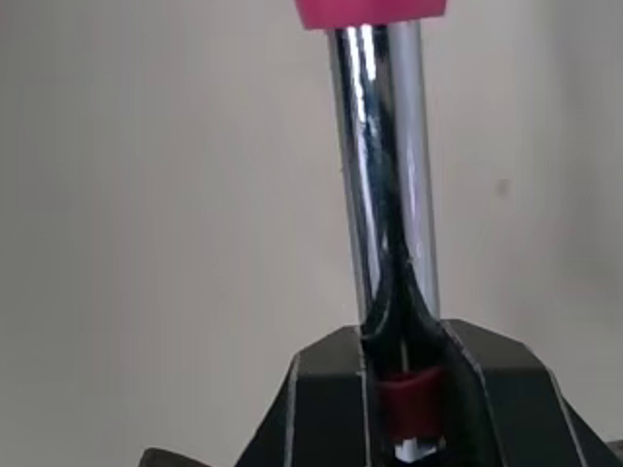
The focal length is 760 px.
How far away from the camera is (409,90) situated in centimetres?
8.4

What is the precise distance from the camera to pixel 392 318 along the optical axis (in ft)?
0.290

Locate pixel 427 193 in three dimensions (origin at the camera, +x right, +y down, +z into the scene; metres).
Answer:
(0.013, -0.004, 0.089)

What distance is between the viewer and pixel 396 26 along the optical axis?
0.081 meters

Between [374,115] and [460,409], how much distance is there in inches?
1.28

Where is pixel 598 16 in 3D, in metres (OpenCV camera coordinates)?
(0.061, -0.046, 0.163)

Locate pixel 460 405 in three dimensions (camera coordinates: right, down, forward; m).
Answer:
(0.015, 0.017, 0.075)

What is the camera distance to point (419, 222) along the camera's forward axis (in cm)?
8.8

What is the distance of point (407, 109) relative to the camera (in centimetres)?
8.4

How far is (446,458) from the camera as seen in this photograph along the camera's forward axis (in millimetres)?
83

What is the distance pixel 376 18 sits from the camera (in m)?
0.079

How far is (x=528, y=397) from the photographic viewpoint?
71 millimetres

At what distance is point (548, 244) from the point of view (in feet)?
0.521
